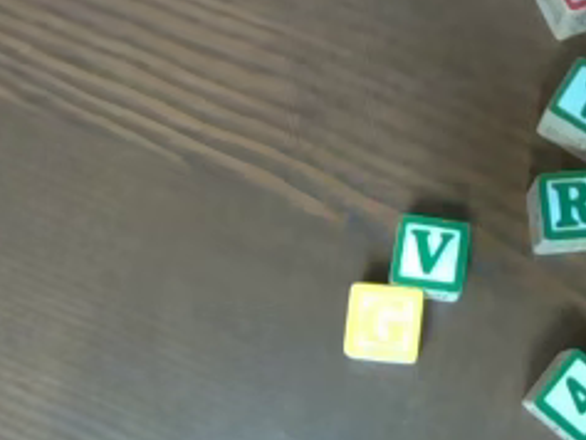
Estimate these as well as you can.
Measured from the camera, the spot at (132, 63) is 40 cm away.
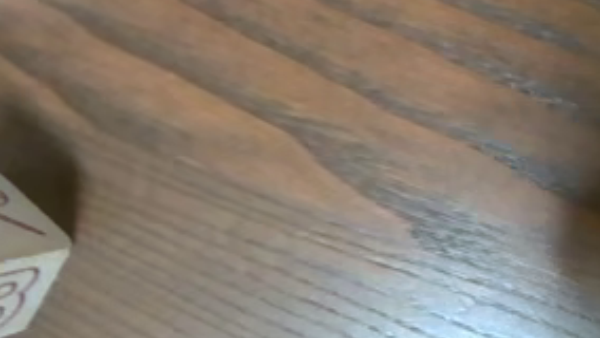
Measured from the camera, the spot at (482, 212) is 13 cm away.
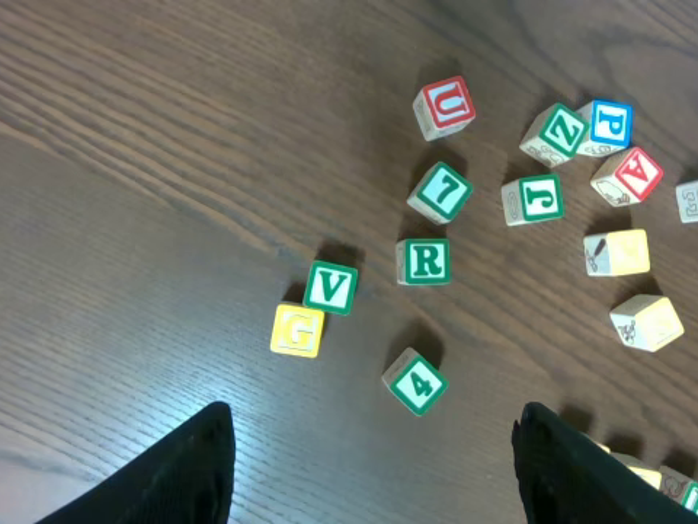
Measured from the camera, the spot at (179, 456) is 7 cm away.
